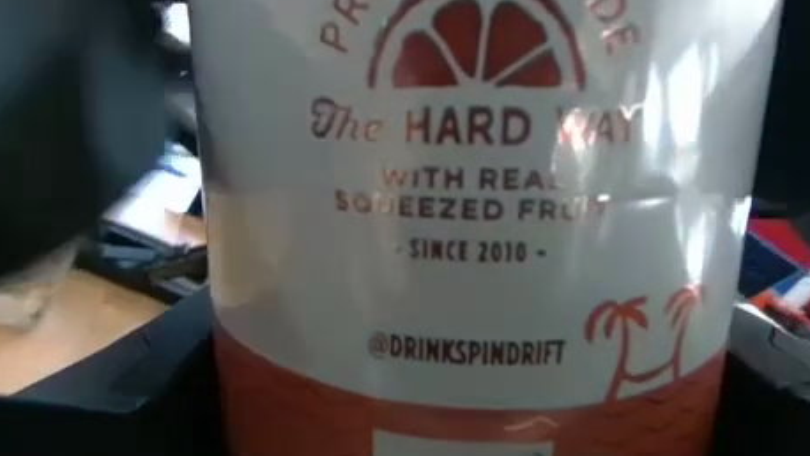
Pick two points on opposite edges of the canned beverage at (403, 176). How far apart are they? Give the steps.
Real span: about 5.9 cm
Edges: (206, 176), (752, 176)
Span in the image = 752 - 206 = 546 px
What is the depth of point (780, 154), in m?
0.068
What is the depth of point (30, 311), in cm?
47.3
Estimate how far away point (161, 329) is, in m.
0.074
